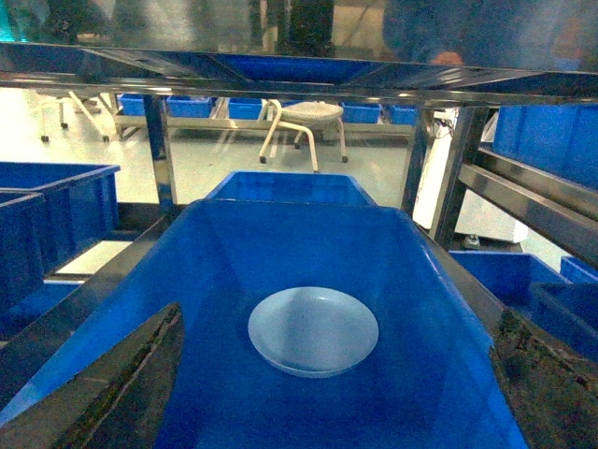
> Estimate how far from the lens the spot at pixel 546,378 is. Measure in inches. Reply in plain English.
Maybe 3 in.
> distance camera the dark-blue crate at 392,253
Measure in inches. Reply in plain English.
Roughly 23 in.
> Which is nearer to the camera, would you say: the spot at pixel 272,345 or the spot at pixel 115,293? Reply in plain English.
I'd say the spot at pixel 115,293.
> Quick one: depth of the spot at pixel 250,325? Measure in inches. Reply in plain English.
Its depth is about 21 in.
> distance from camera to the spot at pixel 163,203? Measure in inches. Reply in plain English.
Approximately 41 in.
> The spot at pixel 163,203 and the dark-blue crate at 392,253: distance? Measure in inches. Reply in plain English.
Roughly 28 in.
> the spot at pixel 72,401 or the spot at pixel 431,263 nearer to camera
Reply in plain English.
The spot at pixel 72,401 is closest.
